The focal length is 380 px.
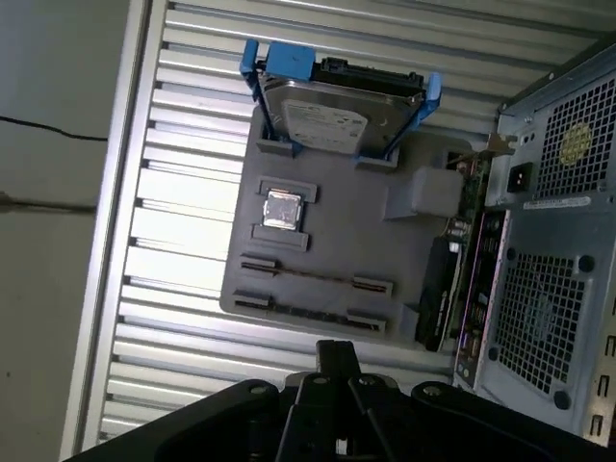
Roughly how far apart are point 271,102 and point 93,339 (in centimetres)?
29.5

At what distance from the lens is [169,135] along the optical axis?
0.373 meters

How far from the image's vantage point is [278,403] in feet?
0.350

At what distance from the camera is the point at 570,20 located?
370 mm

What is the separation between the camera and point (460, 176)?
230 mm

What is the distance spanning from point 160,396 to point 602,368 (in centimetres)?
36.4

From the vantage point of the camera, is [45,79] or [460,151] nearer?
[460,151]

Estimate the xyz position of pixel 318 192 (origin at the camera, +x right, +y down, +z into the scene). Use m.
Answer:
(0.009, -0.041, 0.365)

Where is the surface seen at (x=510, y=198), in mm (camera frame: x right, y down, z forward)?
(185, -34, 347)

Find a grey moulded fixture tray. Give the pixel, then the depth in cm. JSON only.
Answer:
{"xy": [366, 242], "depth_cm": 36.6}

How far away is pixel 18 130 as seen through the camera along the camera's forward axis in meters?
1.147

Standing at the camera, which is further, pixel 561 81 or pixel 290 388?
pixel 561 81

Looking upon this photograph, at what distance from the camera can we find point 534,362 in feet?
0.825

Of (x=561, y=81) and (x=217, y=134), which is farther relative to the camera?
(x=217, y=134)

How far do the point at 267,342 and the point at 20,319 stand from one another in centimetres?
115.9

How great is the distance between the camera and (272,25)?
1.220 feet

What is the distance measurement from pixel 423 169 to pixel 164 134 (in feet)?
0.859

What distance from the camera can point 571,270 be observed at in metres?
0.236
